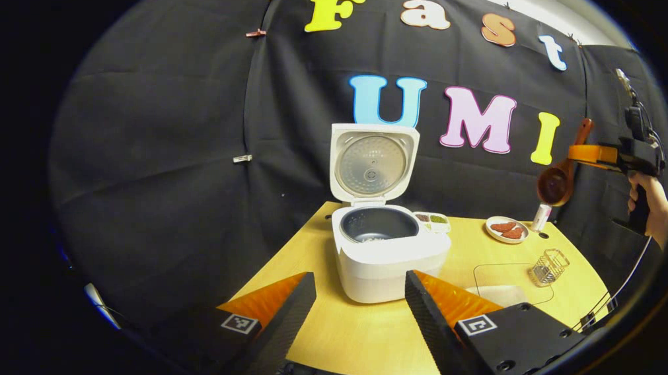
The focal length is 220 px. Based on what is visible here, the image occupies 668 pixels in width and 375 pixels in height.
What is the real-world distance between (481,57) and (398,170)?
730 mm

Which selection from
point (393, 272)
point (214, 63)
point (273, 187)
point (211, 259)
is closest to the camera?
point (393, 272)

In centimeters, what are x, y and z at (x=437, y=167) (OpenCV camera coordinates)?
(44.5, -9.7, 82.7)

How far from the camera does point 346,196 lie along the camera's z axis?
601 millimetres

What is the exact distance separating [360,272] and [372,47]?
94.2cm

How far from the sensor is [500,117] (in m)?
0.65

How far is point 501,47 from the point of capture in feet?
1.66

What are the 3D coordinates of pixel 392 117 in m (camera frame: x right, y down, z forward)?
(0.243, -0.338, 0.820)

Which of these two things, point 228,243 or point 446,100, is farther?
point 228,243

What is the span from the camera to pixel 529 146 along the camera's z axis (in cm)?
63.3

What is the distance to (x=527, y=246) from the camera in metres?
0.52

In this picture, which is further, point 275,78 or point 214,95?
point 275,78

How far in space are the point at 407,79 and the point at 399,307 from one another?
914 mm

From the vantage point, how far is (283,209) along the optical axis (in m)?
1.11

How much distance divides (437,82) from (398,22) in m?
0.38

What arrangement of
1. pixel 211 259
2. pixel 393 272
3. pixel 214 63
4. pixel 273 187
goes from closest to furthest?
pixel 393 272 → pixel 214 63 → pixel 211 259 → pixel 273 187

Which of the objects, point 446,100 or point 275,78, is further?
point 275,78

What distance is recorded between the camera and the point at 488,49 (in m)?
0.54

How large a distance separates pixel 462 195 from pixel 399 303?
25.66 inches

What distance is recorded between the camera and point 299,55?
2.616 ft

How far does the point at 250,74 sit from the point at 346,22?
53.9 centimetres

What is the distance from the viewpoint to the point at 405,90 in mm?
760

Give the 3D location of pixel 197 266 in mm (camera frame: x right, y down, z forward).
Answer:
(-620, 399, 740)
